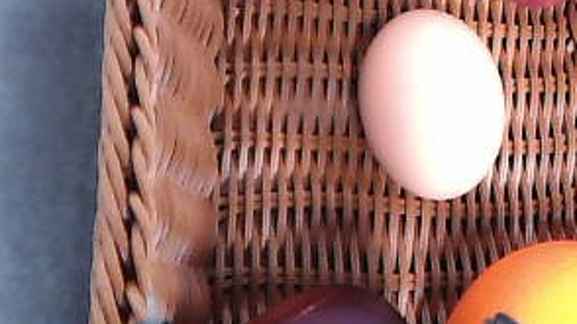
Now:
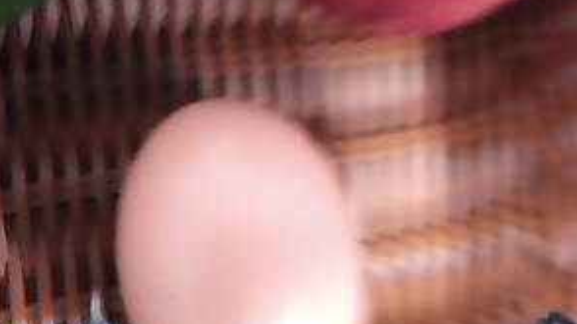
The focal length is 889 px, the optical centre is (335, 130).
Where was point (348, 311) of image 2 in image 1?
[501, 126]
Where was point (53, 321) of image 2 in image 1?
[292, 145]
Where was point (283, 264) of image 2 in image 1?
[472, 85]
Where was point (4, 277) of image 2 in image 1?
[264, 114]
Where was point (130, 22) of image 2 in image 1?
out of view
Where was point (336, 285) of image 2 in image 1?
[497, 108]
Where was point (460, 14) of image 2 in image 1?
out of view
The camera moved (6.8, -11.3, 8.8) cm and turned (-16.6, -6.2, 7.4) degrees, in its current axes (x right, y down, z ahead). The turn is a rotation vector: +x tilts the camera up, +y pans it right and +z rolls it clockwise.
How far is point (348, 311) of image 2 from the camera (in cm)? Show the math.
Match in image 1: (501, 126)
Lens distortion: small
Without the rotation = (501, 126) rotated by (16.6, 6.2, -7.4) degrees = (595, -173)
Disparity in y = -173 − 311 = -484 px
Pixels from centre = -173 − 130 = -303 px
Depth = (focal length × move down − pixels from centre × move ahead) ÷ disparity = (889 × (-11.3) − (-303) × 8.8) ÷ (-484) = (-10045.7 − (-2666.4)) ÷ (-484) = -7379.3 ÷ (-484) = 15.2 cm
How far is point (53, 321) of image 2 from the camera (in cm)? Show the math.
Match in image 1: (292, 145)
Lens distortion: small
Without the rotation = (292, 145) rotated by (16.6, 6.2, -7.4) degrees = (374, -119)
Disparity in y = -119 − 321 = -440 px
Pixels from centre = -119 − 130 = -249 px
Depth = (focal length × move down − pixels from centre × move ahead) ÷ disparity = (889 × (-11.3) − (-249) × 8.8) ÷ (-440) = (-10045.7 − (-2191.2)) ÷ (-440) = -7854.5 ÷ (-440) = 17.9 cm
